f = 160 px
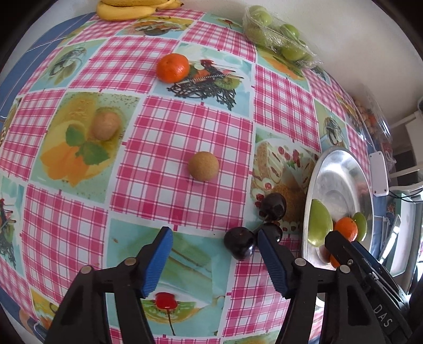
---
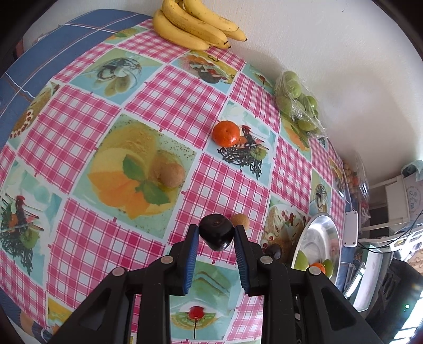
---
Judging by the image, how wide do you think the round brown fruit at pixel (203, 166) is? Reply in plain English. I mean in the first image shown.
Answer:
1in, roughly.
